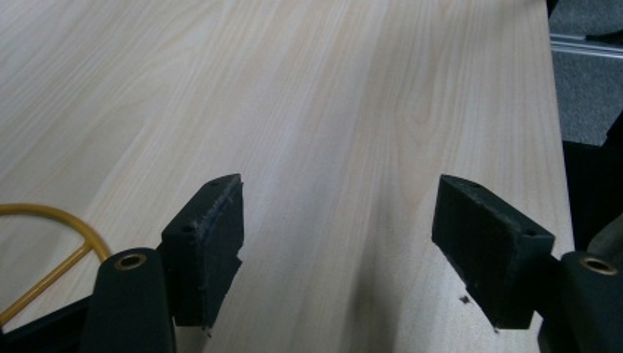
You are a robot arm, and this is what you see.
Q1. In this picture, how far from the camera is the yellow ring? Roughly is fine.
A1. Roughly 0.15m

